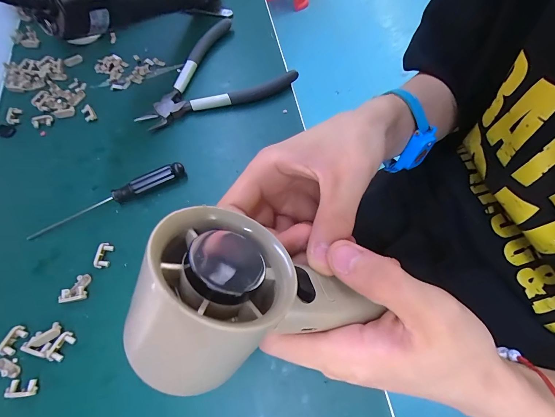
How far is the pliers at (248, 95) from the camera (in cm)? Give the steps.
Opposite edges: (230, 27), (149, 130)
Real size across the view ≈ 13.2 cm
Size in the image = √((230 - 149)² + (130 - 27)²) = 131 px
Focal length ≈ 290 px
Depth = focal length × real size / size in the image = 290 × 13.2 / 131 = 29.2 cm
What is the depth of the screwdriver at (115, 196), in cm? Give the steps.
Opposite edges: (27, 237), (184, 168)
Real size across the view ≈ 14.1 cm
Size in the image = √((184 - 27)² + (237 - 168)²) = 171 px
Depth = focal length × real size / size in the image = 290 × 14.1 / 171 = 23.9 cm
